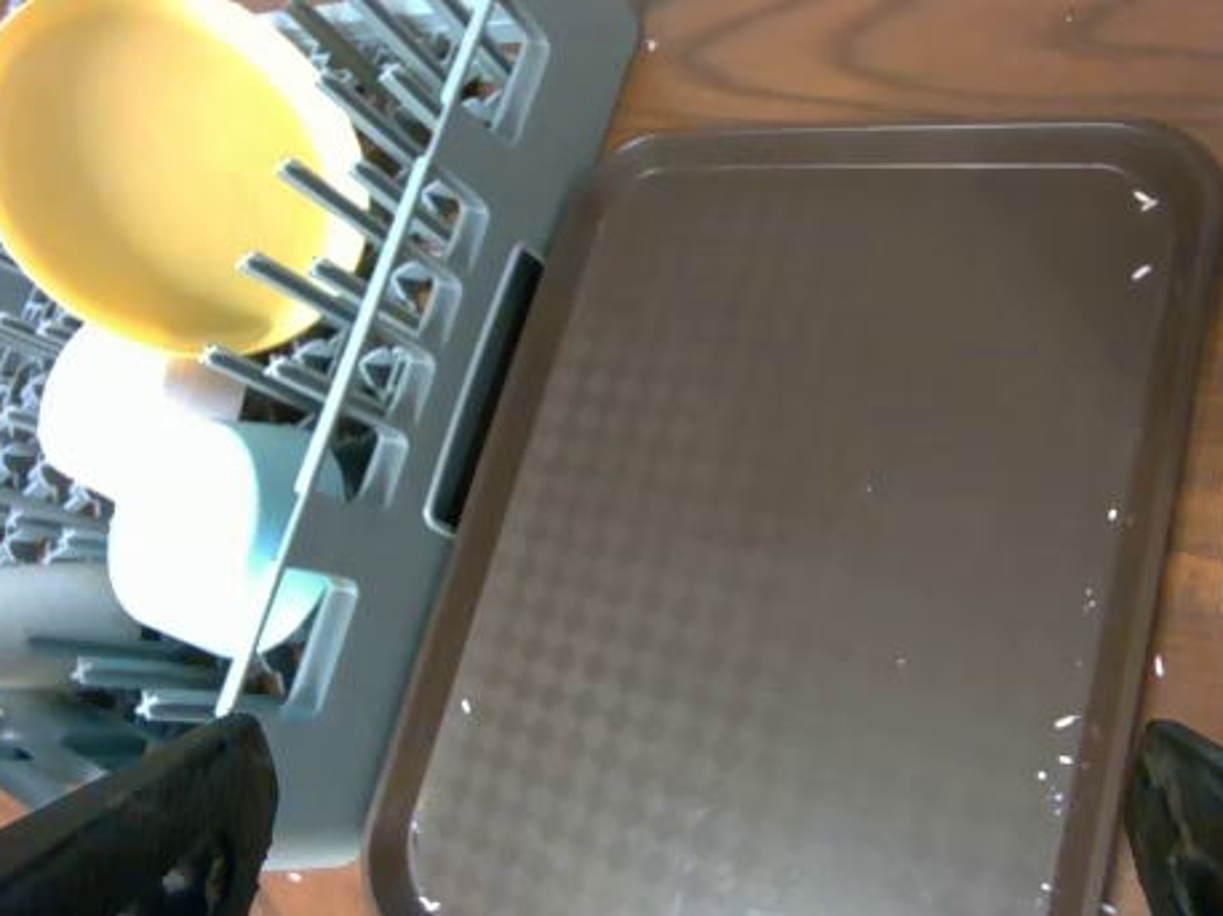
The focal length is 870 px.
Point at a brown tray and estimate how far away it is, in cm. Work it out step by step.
Position in the image: (807, 570)
Opposite edges: (475, 482), (1150, 609)
Apparent span = sqrt((1150 - 475)^2 + (609 - 482)^2) = 687 px
Physical span: about 30.0 cm
Depth = focal length * physical span / apparent span = 870 * 30.0 / 687 = 38.0 cm
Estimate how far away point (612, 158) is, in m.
0.453
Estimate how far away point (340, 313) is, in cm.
48.0
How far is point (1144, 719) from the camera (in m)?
0.297
